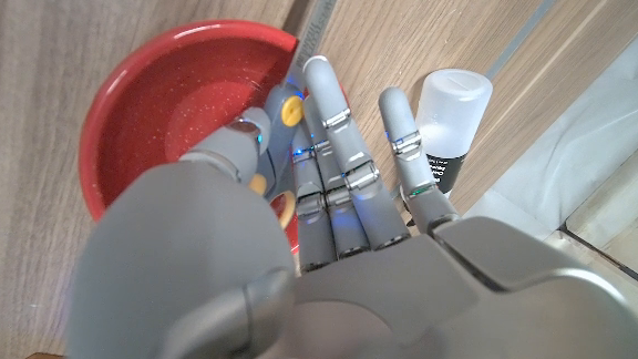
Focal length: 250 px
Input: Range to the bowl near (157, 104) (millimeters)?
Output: 149 millimeters
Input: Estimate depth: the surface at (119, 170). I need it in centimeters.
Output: 14 centimeters
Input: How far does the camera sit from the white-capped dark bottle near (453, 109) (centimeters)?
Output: 23 centimeters
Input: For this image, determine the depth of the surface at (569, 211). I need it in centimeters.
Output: 42 centimeters
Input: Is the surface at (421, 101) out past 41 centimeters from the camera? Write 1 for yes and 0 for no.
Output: 0
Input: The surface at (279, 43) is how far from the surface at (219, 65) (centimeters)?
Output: 4 centimeters
